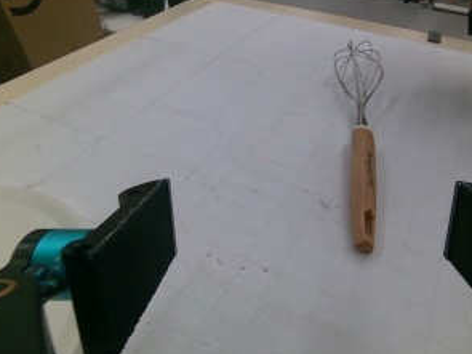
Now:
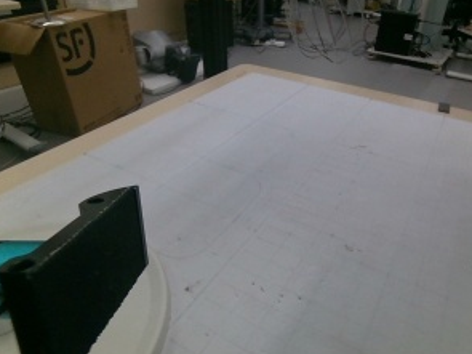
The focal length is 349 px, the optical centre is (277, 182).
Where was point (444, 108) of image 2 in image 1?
[434, 37]
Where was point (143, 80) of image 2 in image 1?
[104, 21]
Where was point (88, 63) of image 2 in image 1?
[36, 0]
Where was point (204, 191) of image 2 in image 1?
[152, 143]
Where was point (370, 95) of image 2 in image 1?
[351, 24]
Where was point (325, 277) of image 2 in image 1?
[296, 242]
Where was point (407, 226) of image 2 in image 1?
[393, 175]
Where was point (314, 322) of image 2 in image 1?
[282, 299]
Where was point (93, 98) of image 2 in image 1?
[48, 43]
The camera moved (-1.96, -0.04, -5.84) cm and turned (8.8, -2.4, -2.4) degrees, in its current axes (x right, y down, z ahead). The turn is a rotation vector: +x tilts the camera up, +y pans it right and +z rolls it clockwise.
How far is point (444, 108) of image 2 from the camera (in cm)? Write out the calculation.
Match in image 1: (434, 37)
Lens distortion: small
Corrected for the turn = (434, 37) rotated by (-8.8, 2.4, 2.4) degrees = (448, 101)
Disparity in y = 101 − 108 = -7 px, too small to triangulate
Depth by eye ≈ 63.8 cm
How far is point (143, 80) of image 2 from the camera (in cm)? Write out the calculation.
Match in image 1: (104, 21)
Lens distortion: small
Corrected for the turn = (104, 21) rotated by (-8.8, 2.4, 2.4) degrees = (136, 78)
Disparity in x = 136 − 143 = -7 px, too small to triangulate
Depth by eye ≈ 229.4 cm
